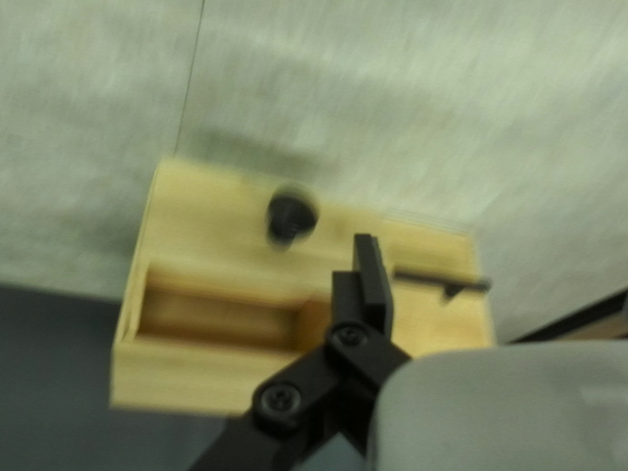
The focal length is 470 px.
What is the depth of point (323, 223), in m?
0.309
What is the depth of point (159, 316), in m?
0.407
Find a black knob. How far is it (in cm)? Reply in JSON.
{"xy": [293, 213], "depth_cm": 27.2}
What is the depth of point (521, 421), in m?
0.068
